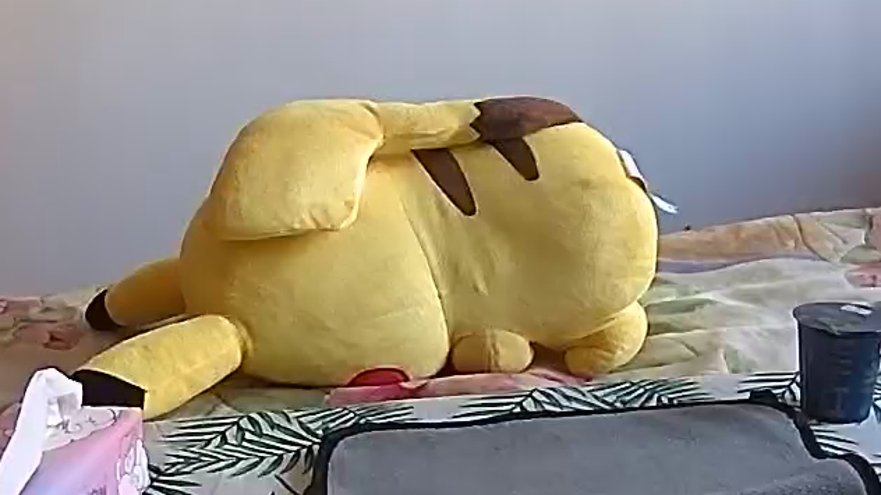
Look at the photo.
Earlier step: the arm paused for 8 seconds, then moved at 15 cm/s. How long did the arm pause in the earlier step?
The arm paused for 8 seconds.
Looking at this picture, how long is the yellow plush toy at pixel <416, 258>? Report lengths in mm.
around 377 millimeters
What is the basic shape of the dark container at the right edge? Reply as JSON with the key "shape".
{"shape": "cylinder"}
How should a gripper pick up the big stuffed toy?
Grip its soft body gently but firmly.
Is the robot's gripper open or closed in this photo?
The gripper can't be seen in this photo, so there's no telling whether it is open or closed.
